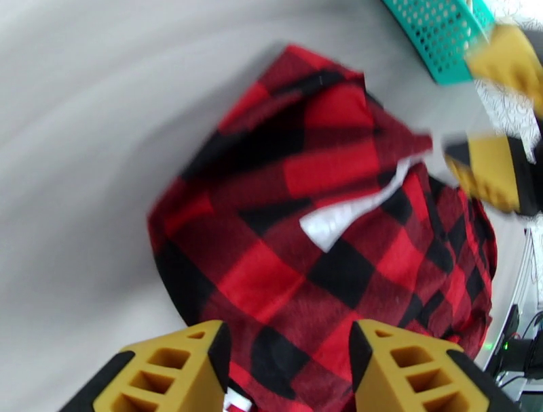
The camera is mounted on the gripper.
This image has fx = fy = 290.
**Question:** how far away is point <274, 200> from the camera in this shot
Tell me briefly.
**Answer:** Point <274, 200> has a depth from the camera of 0.160 metres.

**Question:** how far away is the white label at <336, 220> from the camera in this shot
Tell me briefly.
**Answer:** The white label at <336, 220> has a depth from the camera of 0.181 metres.

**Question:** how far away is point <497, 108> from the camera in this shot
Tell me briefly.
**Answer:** Point <497, 108> has a depth from the camera of 0.435 metres.

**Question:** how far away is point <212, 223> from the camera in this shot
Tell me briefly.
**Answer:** Point <212, 223> has a depth from the camera of 0.150 metres.

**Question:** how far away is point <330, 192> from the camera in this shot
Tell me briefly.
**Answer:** Point <330, 192> has a depth from the camera of 0.168 metres.

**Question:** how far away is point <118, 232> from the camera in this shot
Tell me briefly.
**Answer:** Point <118, 232> has a depth from the camera of 0.128 metres.

